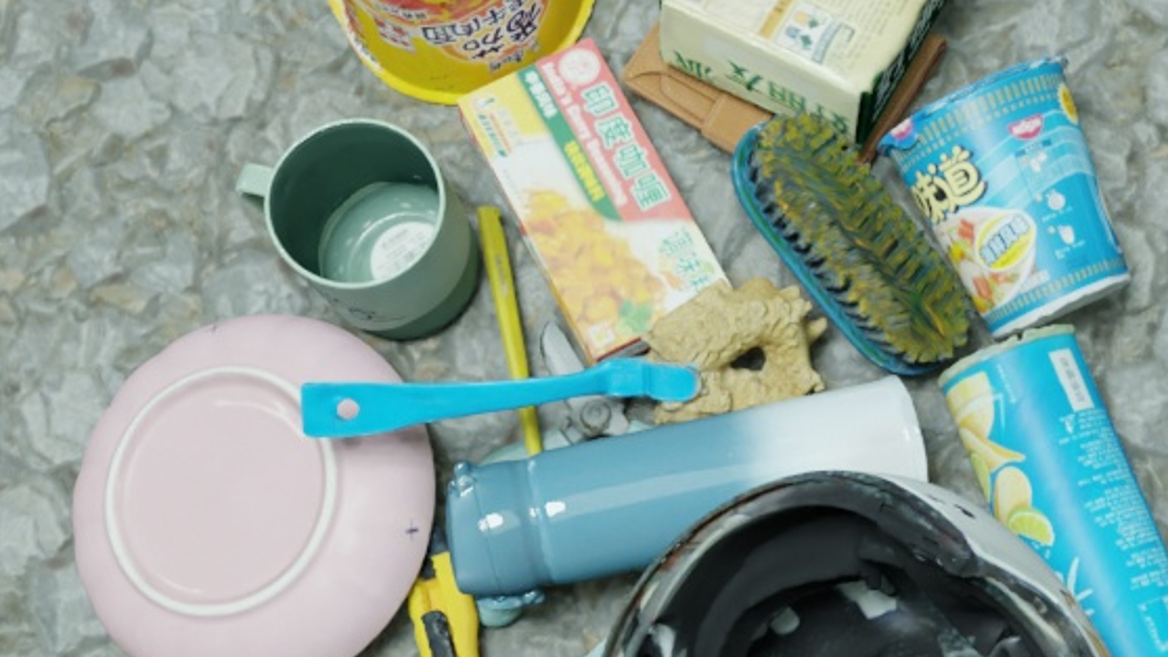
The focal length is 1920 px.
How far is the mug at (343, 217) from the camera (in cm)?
92.5
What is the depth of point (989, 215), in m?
0.86
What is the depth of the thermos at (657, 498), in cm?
88.0
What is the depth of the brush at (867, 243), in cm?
91.7
